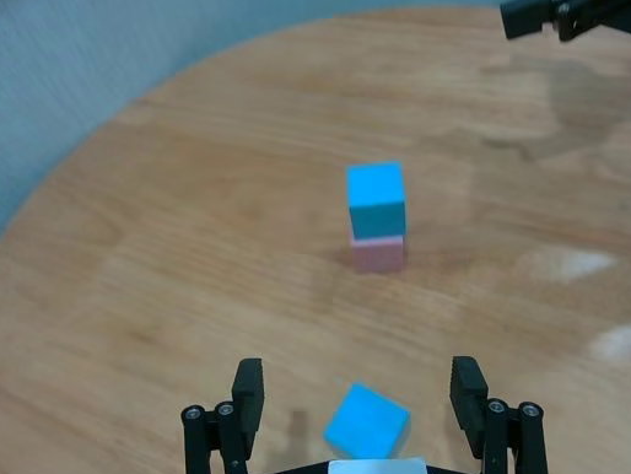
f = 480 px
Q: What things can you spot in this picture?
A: I can see two blue blocks, a pink block, a wooden table, black gripper fingers and part of another black device at the top right.
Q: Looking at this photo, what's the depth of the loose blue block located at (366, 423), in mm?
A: 217 mm.
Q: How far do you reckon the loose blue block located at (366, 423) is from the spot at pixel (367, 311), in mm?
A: 79 mm.
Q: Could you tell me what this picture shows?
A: A robot's black gripper reaches over a rounded wooden table where one blue block lies by itself and another blue block sits stacked on a pink one.
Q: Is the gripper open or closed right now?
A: The gripper is open, with its two fingers spread well apart.
